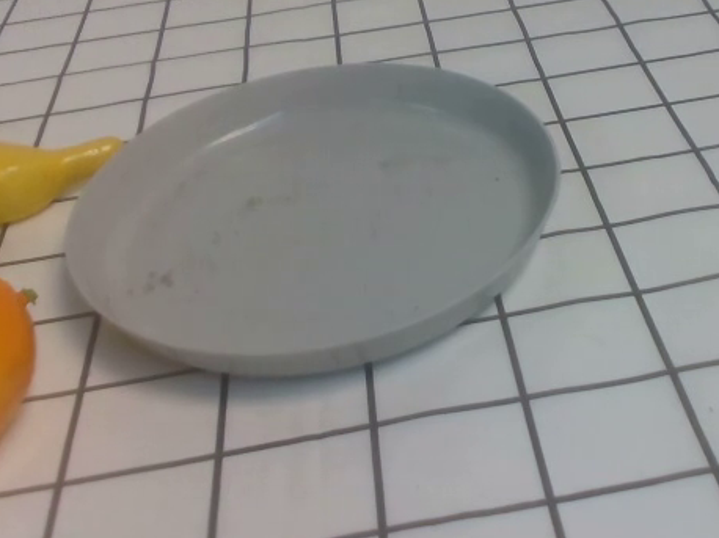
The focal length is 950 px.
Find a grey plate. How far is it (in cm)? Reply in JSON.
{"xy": [306, 212], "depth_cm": 40.3}
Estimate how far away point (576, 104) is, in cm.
47.2
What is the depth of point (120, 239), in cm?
39.2
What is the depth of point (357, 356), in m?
0.322
